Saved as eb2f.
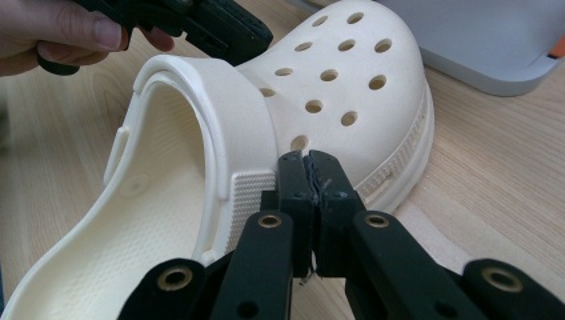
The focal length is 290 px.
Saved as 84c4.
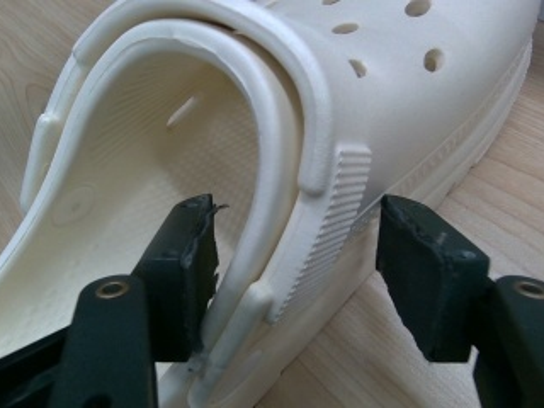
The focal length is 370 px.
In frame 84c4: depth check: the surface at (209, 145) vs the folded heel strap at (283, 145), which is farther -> surface at (209, 145)
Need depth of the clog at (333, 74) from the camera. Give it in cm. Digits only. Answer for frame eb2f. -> 13.0
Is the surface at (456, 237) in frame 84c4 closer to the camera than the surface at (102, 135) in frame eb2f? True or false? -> true
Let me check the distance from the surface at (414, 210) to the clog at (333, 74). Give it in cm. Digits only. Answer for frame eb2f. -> 8.7
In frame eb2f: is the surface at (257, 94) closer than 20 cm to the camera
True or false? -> true
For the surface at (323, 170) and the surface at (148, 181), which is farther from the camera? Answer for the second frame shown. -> surface at (148, 181)
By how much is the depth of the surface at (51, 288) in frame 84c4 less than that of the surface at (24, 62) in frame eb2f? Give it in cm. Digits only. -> 4.2
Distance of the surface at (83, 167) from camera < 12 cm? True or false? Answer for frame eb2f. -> false
